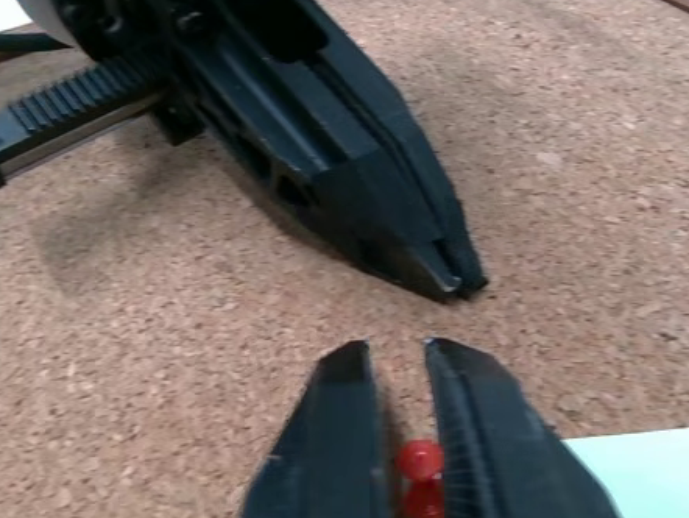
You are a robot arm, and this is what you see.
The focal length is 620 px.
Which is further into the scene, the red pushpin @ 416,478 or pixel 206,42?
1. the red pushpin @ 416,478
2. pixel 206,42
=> 2. pixel 206,42
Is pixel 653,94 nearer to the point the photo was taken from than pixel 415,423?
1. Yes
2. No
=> 2. No
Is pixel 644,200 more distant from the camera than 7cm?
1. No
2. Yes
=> 2. Yes
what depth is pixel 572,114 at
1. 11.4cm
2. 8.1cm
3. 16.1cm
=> 3. 16.1cm
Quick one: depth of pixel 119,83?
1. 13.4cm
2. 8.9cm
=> 1. 13.4cm
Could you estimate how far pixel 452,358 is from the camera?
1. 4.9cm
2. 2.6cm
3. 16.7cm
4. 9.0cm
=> 4. 9.0cm
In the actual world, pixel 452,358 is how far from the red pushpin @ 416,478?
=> 1.8cm
